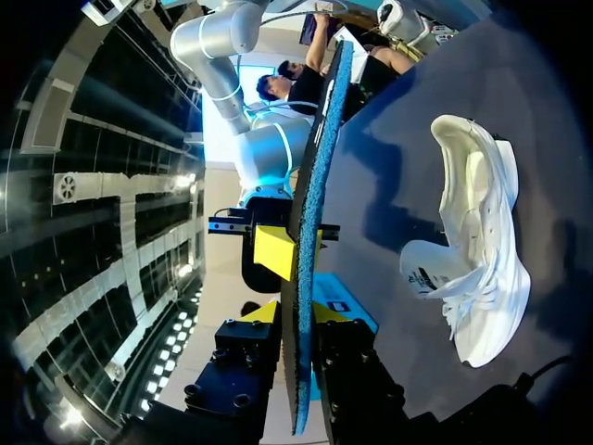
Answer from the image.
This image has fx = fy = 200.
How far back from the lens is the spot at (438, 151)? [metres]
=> 0.267 m
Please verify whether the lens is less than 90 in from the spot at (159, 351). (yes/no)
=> No
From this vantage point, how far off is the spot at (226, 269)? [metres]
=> 2.629 m
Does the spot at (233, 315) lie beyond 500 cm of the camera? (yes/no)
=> No
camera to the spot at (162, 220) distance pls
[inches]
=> 188.5 in
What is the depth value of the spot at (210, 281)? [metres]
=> 2.570 m
